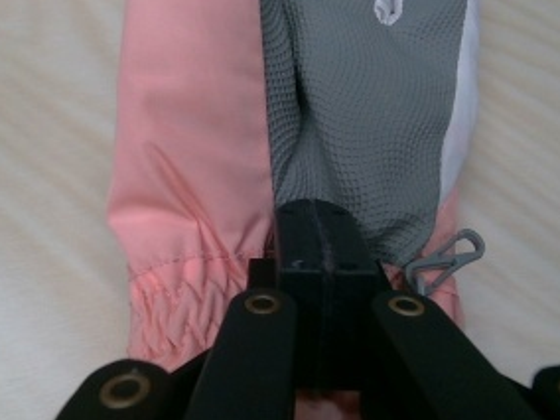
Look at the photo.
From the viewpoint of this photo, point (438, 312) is 0.071 meters away.
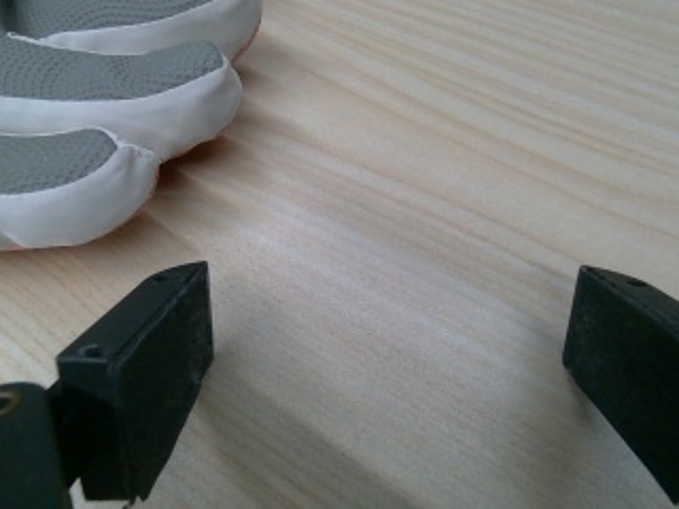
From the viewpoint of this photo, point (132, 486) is 0.061 meters away.
